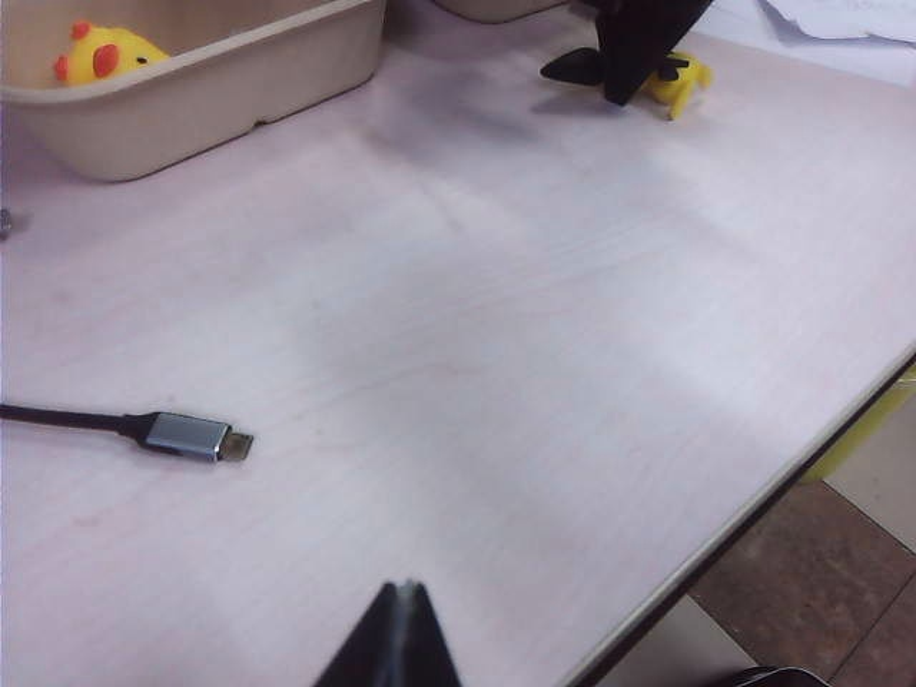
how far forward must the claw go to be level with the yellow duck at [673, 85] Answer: Roughly 25.6 cm.
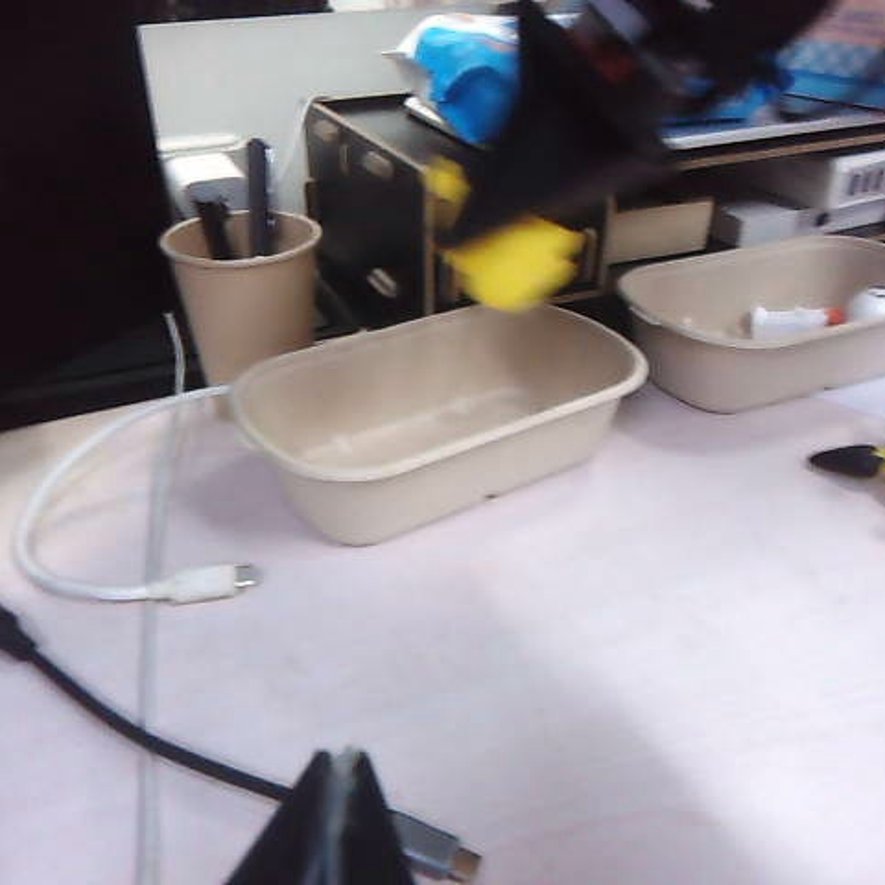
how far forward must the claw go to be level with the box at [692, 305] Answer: Roughly 40.7 cm.
